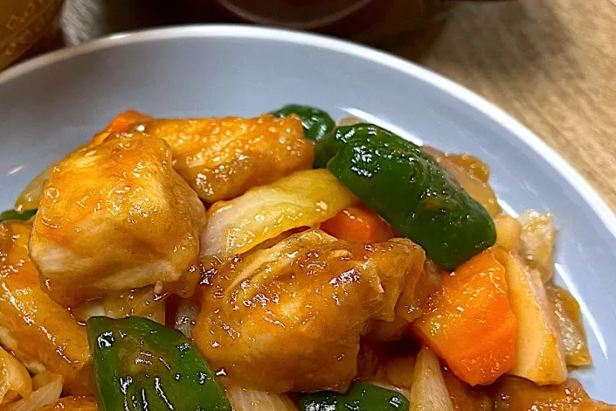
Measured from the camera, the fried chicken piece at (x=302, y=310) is 27.1 cm away.
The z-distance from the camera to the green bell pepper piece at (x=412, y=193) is 29.7 cm.
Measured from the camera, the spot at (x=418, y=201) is 29.7 cm away.
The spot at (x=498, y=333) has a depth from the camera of 29.2 cm.
